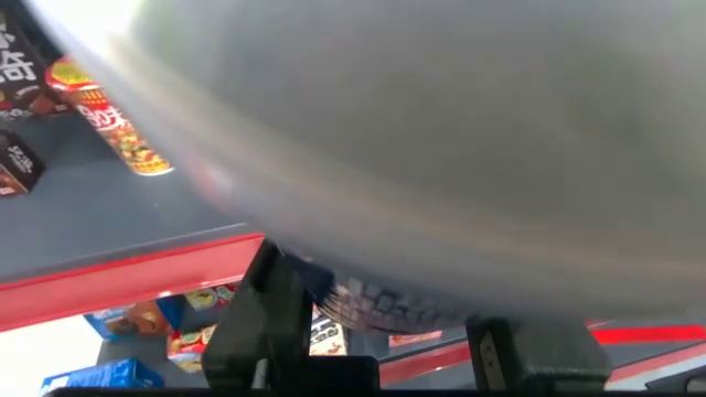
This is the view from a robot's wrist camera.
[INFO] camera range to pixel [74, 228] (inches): 12.0
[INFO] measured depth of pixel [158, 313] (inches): 23.6
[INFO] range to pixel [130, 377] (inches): 20.5
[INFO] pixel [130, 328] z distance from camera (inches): 24.3
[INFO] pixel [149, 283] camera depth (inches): 11.2
